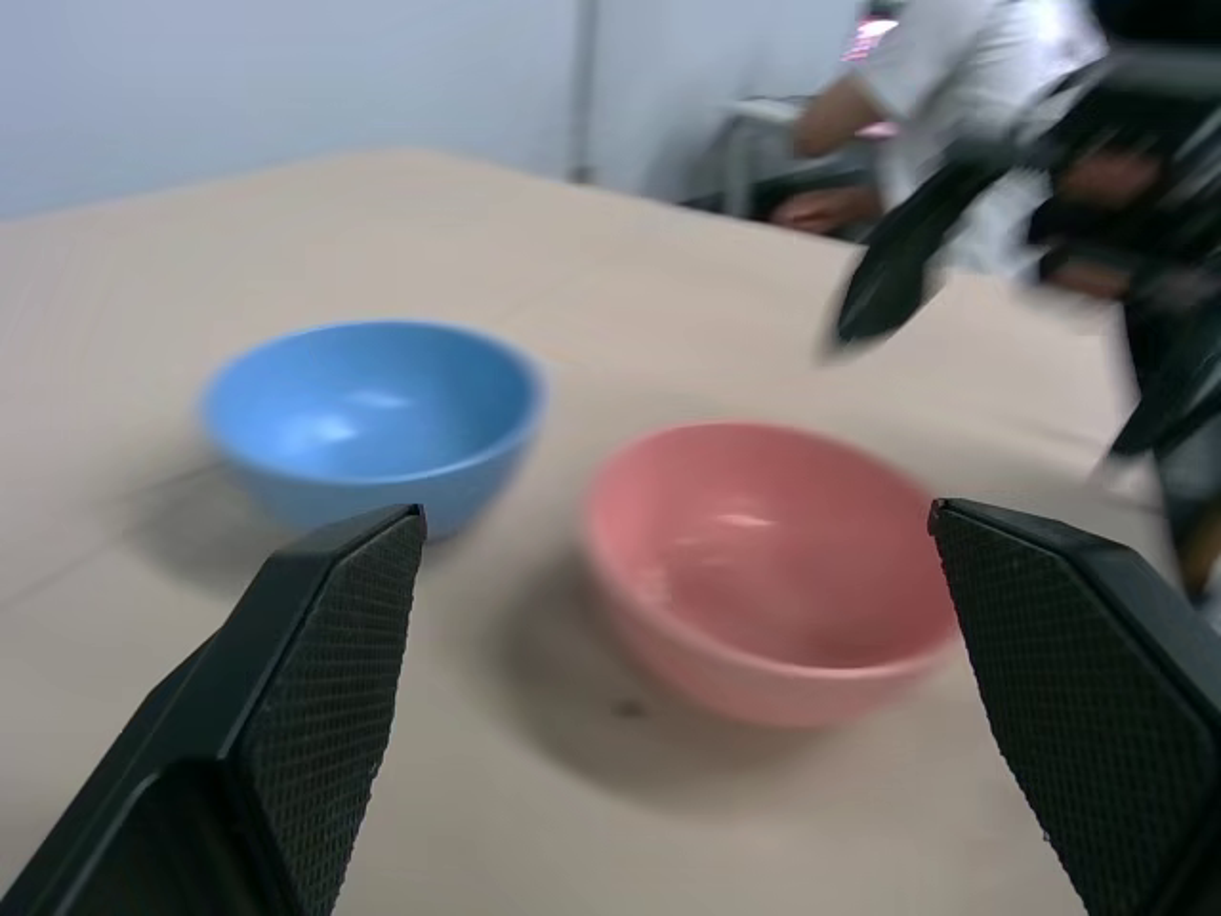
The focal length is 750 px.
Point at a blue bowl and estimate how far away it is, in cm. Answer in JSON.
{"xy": [372, 409], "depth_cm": 36.0}
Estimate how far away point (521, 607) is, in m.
0.279
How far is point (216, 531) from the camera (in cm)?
30.6
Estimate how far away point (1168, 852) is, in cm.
6.1
